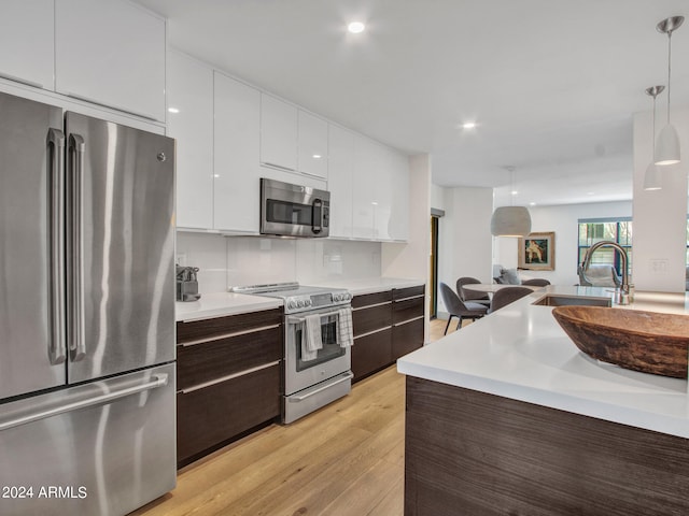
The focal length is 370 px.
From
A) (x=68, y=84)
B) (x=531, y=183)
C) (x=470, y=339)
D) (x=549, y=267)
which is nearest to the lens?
(x=470, y=339)

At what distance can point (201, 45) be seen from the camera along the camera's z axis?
219 cm

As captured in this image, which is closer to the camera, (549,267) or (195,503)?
(195,503)

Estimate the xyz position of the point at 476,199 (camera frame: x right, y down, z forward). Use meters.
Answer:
(2.39, -1.06, 6.77)

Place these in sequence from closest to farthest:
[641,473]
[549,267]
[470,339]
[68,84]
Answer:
[641,473] → [470,339] → [68,84] → [549,267]

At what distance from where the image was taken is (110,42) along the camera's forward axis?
168 centimetres

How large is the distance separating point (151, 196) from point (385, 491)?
183 centimetres

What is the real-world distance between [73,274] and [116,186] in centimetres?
40

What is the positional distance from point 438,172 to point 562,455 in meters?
5.16

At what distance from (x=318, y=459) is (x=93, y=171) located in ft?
6.09

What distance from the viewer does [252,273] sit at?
9.98 ft

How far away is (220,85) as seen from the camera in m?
2.46

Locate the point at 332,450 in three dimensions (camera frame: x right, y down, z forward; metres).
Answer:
(-0.07, 1.16, 2.24)

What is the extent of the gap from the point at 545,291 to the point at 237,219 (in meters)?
2.48

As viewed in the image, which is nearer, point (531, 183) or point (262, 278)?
point (262, 278)

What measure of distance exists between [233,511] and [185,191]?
1720 mm

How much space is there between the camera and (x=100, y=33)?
5.42ft

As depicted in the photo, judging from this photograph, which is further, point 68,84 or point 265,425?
point 265,425

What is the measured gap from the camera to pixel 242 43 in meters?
2.15

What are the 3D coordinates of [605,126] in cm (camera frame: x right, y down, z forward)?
(239, -120, 341)

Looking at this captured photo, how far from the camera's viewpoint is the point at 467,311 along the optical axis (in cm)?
469

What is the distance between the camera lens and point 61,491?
144cm

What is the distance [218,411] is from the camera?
6.93ft
